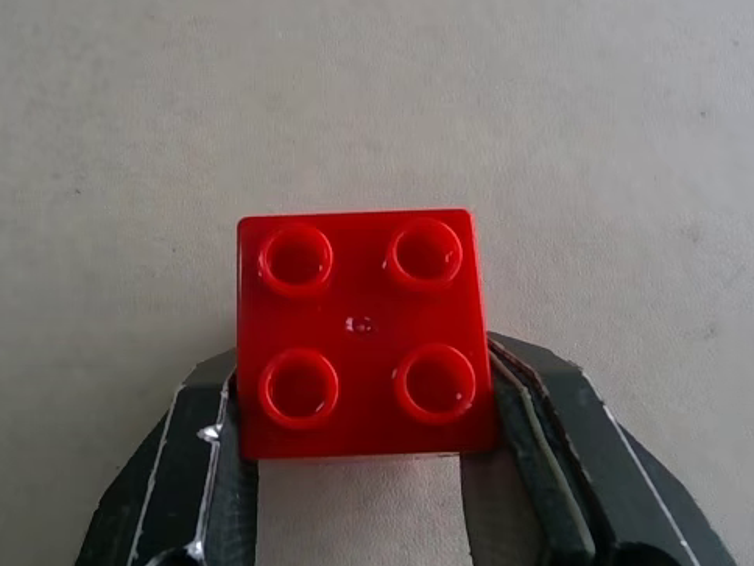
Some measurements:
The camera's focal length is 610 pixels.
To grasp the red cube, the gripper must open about 3.1 cm.
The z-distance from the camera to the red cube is 7.7 cm.
